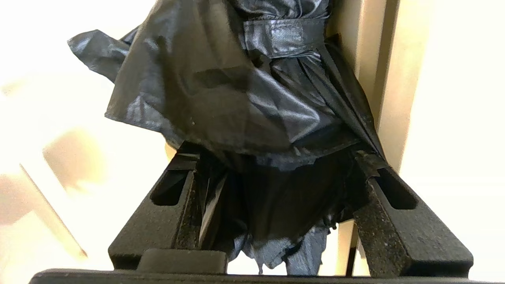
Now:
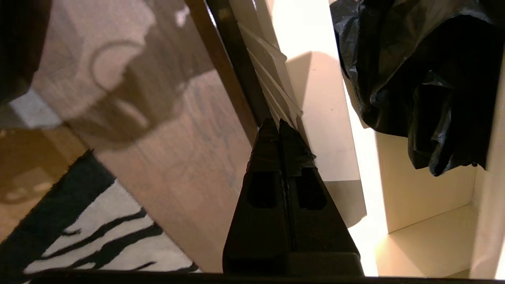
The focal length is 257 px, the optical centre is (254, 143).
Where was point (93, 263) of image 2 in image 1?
out of view
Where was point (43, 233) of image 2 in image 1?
out of view
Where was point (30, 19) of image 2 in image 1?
out of view
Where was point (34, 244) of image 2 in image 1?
out of view
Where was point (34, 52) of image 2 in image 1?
out of view
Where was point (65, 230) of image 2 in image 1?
out of view
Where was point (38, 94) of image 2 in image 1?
out of view
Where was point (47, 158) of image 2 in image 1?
out of view
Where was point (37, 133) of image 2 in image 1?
out of view
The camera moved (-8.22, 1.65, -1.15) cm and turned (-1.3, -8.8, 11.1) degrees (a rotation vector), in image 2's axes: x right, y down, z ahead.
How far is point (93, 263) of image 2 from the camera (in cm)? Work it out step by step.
Same point in image 1: out of view, so can't triangulate
Depth by eye ≈ 69.0 cm
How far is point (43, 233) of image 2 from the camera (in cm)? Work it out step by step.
Same point in image 1: out of view, so can't triangulate
Depth by eye ≈ 62.0 cm
